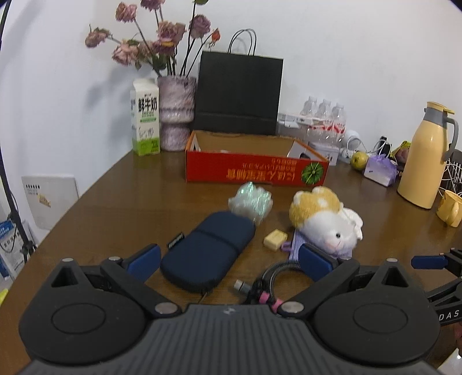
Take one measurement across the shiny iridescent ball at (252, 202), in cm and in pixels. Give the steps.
True span ≈ 5.7 cm
Endpoints: (236, 194), (269, 211)
Span in pixels = √((269 - 236)² + (211 - 194)²) = 37 px
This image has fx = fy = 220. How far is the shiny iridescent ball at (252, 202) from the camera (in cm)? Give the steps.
Distance from the camera = focal length × true span / span in pixels = 220 × 5.7 / 37 = 33.9 cm
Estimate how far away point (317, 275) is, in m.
0.107
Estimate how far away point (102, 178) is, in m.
0.445
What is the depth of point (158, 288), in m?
0.209
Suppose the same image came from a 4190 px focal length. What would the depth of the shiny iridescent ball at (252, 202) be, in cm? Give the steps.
Distance from the camera = focal length × true span / span in pixels = 4190 × 5.7 / 37 = 645.5 cm
